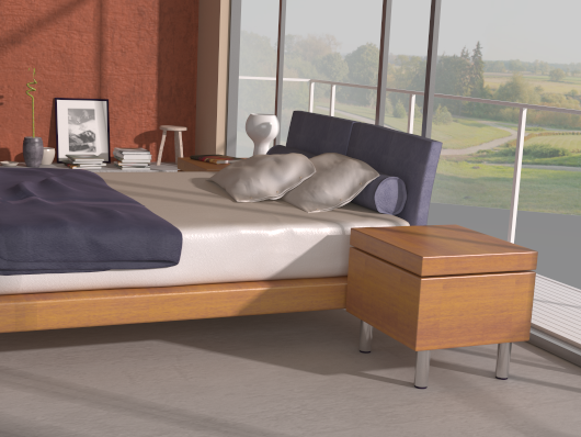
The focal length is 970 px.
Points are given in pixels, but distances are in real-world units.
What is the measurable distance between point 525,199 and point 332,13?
6.82m

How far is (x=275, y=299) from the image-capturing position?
4297 mm

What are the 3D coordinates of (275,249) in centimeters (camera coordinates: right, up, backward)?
(-7, -14, -433)

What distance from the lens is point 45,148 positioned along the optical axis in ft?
27.3

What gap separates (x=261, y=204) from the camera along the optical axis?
15.9 ft

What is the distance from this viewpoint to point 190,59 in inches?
348

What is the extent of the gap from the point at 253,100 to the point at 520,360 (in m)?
22.1

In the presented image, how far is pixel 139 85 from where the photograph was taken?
28.5 ft

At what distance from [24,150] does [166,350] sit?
4.23 m

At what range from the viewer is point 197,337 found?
452cm

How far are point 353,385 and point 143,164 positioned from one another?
186 inches

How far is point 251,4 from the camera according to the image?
2565 cm

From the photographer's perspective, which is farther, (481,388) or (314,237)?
(314,237)

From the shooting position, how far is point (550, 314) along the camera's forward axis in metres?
4.92

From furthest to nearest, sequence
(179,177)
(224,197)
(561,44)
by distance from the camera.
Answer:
(561,44), (179,177), (224,197)

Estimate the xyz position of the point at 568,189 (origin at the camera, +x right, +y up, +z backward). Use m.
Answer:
(6.94, 0.73, -24.07)

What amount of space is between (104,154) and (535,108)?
4.16 metres

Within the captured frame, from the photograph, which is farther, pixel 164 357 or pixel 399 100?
pixel 399 100

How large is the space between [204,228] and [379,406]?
110 cm

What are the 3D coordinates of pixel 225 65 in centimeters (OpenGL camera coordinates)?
(-55, 130, -837)

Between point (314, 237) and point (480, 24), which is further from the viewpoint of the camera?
point (480, 24)

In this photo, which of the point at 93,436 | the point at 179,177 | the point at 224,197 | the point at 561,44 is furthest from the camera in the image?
the point at 561,44

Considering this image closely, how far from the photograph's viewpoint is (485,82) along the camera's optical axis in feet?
79.6
